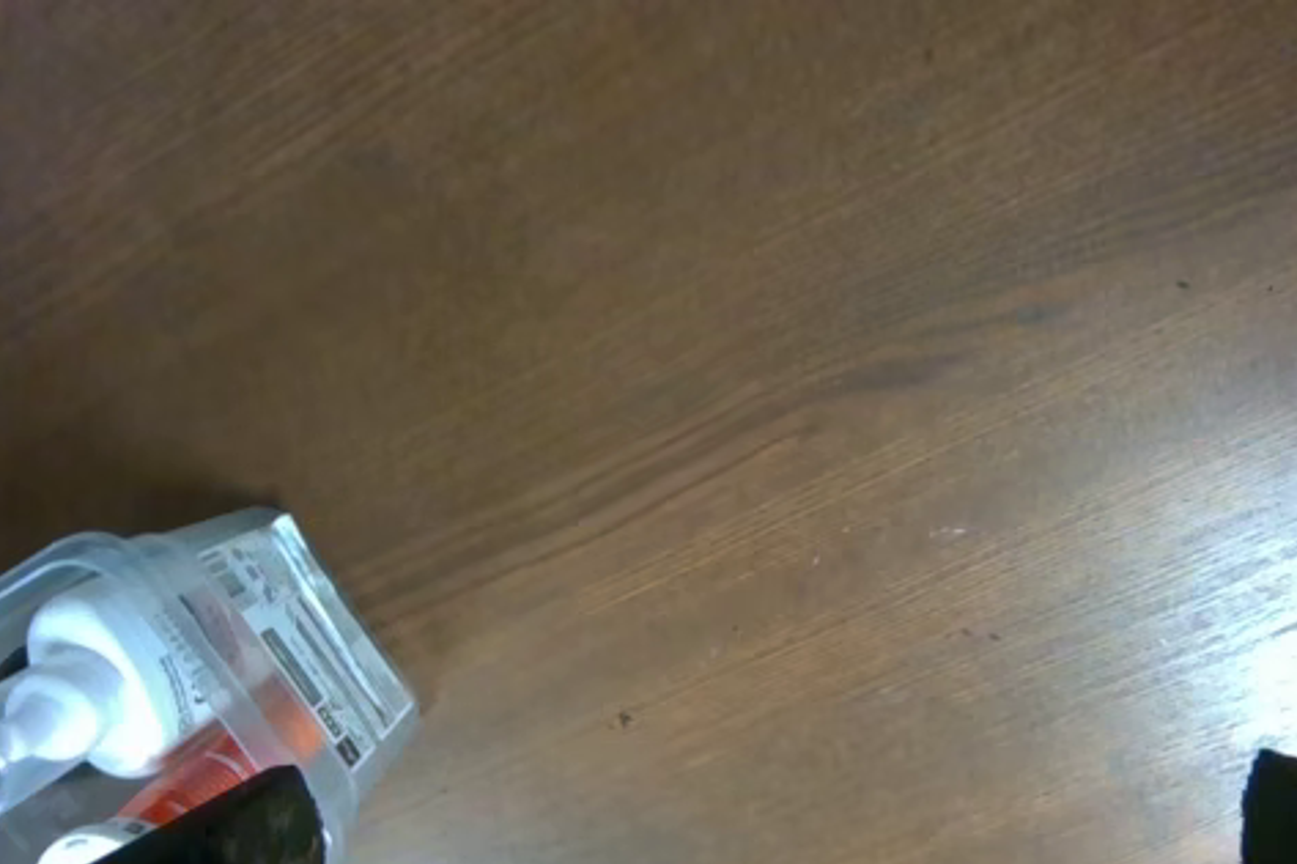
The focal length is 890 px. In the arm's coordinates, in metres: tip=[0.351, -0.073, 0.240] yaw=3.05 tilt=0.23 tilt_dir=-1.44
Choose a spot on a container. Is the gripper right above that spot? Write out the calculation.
Container: pixel (220, 585)
Going straight down, the gripper lands at: (784, 451)
Error right in the picture ≈ -0.183 m
Error up in the picture ≈ -0.037 m
Picture right, in the arm's axes = (cos(yaw), sin(yaw)) = (cos(3.05), sin(3.05)) = (-0.996, 0.091)
Picture up, in the arm's axes = (-sin(yaw), cos(yaw)) = (-0.091, -0.996)
Move = error right * picture right + error up * picture up = -0.183 * (-0.996, 0.091) + (-0.037) * (-0.091, -0.996) = (0.186, 0.020) m
Target = tip + move = (0.351, -0.073) + (0.186, 0.020) = (0.537, -0.053) m
Distance to move = sqrt(0.186^2 + 0.020^2) = 0.187 m
Lined up (within 0.02 m)? 0.187 >= 0.02, so no
